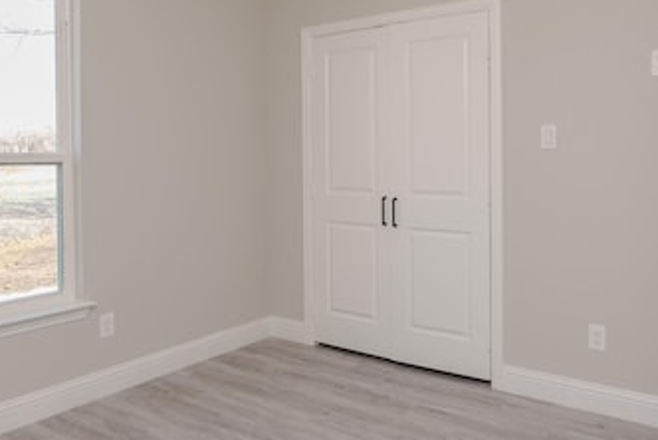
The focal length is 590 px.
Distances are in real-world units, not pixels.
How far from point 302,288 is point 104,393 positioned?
142 cm

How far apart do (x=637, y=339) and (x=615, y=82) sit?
1.27m

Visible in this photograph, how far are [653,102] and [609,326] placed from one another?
3.70ft

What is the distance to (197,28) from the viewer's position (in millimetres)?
3697

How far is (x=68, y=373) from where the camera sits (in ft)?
10.5

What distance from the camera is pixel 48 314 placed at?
3.09 metres

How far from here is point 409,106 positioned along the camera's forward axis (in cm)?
352

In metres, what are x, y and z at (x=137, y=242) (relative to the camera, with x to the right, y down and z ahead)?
(-1.10, 0.12, 3.47)

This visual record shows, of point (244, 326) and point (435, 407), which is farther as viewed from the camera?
point (244, 326)

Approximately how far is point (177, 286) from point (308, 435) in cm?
135

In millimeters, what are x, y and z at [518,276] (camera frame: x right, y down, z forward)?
(1045, 300, 3220)

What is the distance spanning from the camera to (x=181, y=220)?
12.2 feet

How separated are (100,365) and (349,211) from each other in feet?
5.65

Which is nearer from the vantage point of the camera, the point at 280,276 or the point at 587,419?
the point at 587,419

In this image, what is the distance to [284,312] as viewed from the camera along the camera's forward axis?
4312mm

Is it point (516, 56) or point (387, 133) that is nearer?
point (516, 56)

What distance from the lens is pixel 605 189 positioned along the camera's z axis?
2.88m

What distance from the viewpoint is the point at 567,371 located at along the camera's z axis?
10.2ft

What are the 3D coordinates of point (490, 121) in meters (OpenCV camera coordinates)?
(0.91, -0.56, 3.21)

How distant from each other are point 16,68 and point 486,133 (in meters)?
2.49

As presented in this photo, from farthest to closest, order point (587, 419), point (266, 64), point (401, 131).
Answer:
point (266, 64)
point (401, 131)
point (587, 419)

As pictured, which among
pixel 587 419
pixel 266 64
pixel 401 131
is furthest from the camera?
pixel 266 64

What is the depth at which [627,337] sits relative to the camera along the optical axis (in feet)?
9.54
